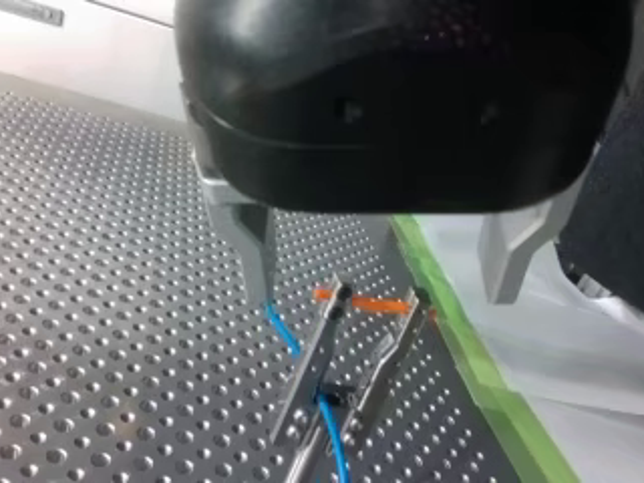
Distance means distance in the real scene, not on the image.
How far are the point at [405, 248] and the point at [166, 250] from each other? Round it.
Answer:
approximately 27 centimeters
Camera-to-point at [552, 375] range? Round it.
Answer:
approximately 53 centimeters
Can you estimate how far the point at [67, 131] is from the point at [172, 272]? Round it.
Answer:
approximately 26 centimeters
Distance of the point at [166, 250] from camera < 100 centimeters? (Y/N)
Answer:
Y
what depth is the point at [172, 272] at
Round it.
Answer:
approximately 46 centimeters
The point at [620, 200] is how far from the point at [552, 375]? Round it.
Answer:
approximately 39 centimeters
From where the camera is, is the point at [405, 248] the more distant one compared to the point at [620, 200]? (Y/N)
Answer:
N
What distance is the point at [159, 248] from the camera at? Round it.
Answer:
approximately 49 centimeters
